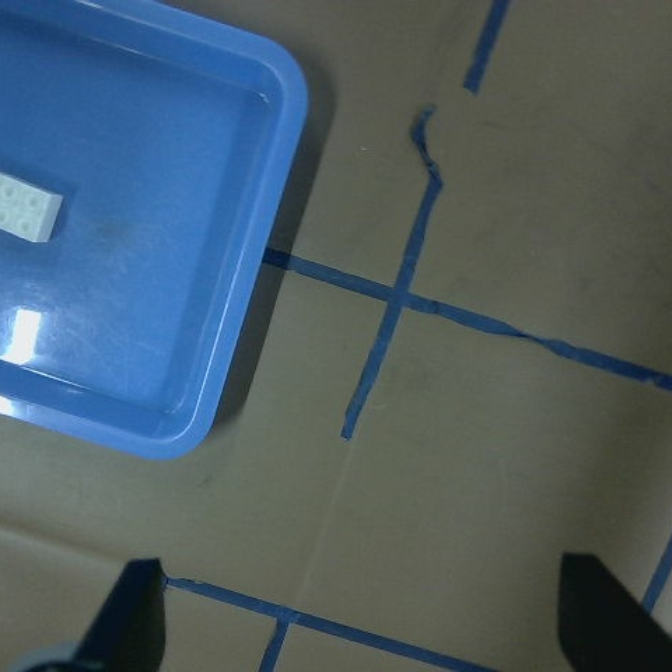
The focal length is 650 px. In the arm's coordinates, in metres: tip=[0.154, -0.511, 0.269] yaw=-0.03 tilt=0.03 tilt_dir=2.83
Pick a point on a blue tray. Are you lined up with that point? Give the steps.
Blue tray: pixel (153, 112)
Where the gripper would land: (342, 381)
Offset right in the picture ≈ -0.116 m
Offset up in the picture ≈ 0.174 m
Picture right, in the arm's axes = (cos(yaw), sin(yaw)) = (cos(-0.03), sin(-0.03)) = (1.000, -0.030)
Picture up, in the arm's axes = (-sin(yaw), cos(yaw)) = (0.030, 1.000)
Move = offset right × picture right + offset up × picture up = -0.116 × (1.000, -0.030) + 0.174 × (0.030, 1.000) = (-0.111, 0.177) m
Goal = tip + move = (0.154, -0.511) + (-0.111, 0.177) = (0.043, -0.334) m
Distance to move = √((-0.111)² + 0.177²) = 0.209 m
Lined up (within 0.02 m)? 0.209 ≥ 0.02, so no
